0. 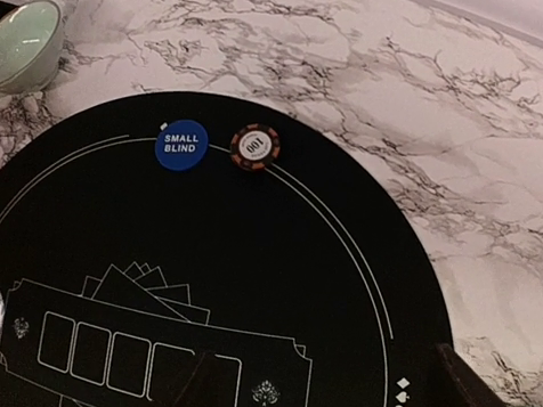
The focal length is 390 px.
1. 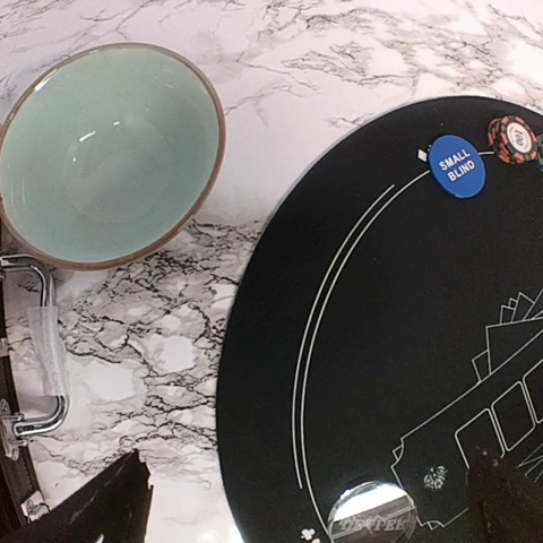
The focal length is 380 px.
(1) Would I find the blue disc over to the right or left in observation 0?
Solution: left
